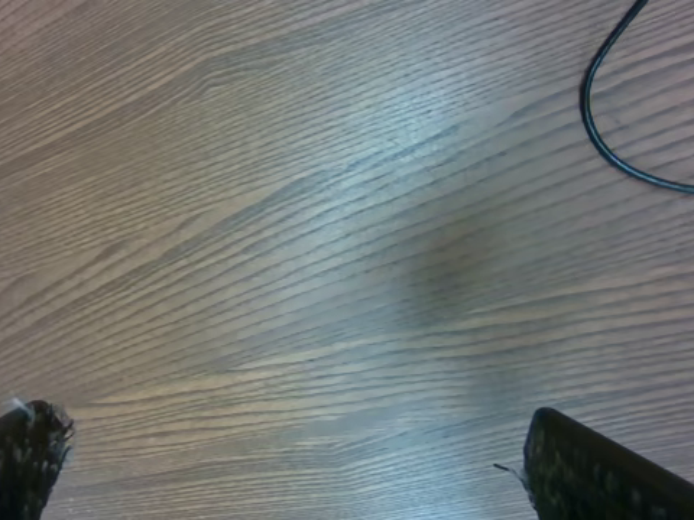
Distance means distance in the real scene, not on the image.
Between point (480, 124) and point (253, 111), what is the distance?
0.151m

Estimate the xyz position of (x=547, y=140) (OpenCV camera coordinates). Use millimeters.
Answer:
(121, -73, 299)

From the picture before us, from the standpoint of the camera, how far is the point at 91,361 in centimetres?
37.4

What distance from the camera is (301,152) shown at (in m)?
0.322

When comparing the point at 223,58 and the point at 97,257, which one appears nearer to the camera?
the point at 223,58

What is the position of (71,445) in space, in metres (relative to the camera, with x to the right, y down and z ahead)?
(-0.242, 0.164, 0.389)

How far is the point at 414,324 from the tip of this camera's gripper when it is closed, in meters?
0.239

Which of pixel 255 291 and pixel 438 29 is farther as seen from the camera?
pixel 255 291

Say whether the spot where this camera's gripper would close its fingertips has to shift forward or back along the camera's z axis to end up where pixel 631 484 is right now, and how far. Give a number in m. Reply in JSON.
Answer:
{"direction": "back", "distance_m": 0.024}

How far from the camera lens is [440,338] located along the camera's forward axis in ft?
1.070

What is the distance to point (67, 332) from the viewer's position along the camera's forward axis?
37.3 cm

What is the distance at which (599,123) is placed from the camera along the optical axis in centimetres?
29.3

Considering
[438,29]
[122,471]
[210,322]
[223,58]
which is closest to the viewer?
[438,29]

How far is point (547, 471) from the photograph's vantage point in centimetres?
9.2

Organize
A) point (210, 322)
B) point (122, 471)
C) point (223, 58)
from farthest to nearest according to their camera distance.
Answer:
point (122, 471), point (210, 322), point (223, 58)

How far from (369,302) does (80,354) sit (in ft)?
0.816

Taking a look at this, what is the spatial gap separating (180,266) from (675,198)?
0.327 meters

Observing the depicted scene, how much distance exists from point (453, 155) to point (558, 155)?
0.062 meters

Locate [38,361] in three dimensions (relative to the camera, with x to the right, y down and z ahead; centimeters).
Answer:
(-26.9, 8.9, 38.2)

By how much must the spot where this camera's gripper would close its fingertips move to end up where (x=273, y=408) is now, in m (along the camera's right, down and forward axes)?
(-0.046, 0.078, 0.259)

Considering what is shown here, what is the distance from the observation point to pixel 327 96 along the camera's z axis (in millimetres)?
314

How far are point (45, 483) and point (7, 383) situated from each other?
40.7 centimetres

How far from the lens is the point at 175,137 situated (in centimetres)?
33.5

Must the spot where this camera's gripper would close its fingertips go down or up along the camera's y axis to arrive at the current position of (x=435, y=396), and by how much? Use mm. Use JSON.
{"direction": "down", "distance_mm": 60}

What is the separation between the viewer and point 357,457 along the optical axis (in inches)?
13.70

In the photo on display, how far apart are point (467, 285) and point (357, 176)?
10.2 centimetres

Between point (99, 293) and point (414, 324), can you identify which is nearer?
point (414, 324)
